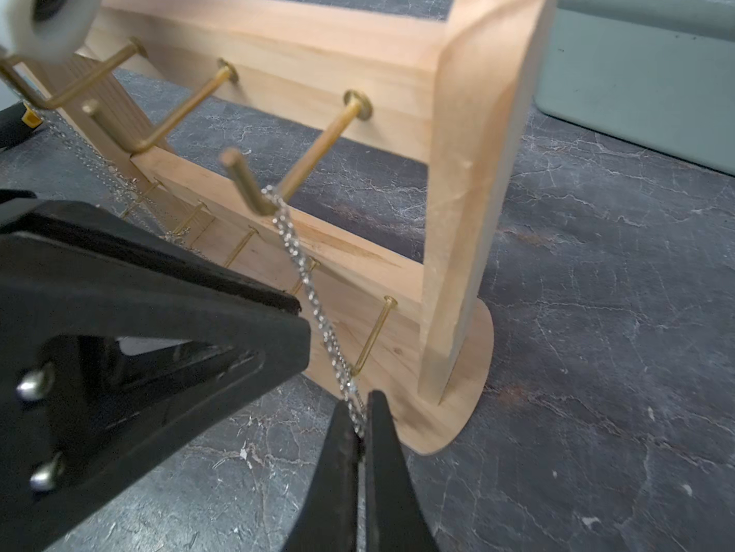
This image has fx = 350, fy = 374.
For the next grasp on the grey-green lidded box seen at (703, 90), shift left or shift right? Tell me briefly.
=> Right, that's it.
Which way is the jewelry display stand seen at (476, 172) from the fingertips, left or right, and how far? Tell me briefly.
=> Should be 2 cm right.
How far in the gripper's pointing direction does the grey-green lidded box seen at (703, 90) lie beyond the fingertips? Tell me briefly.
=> 17 cm in the pointing direction.
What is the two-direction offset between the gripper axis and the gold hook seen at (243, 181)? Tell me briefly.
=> Correction is 2 cm left and 7 cm up.
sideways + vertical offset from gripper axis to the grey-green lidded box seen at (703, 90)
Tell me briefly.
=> Go 21 cm right and 6 cm up.
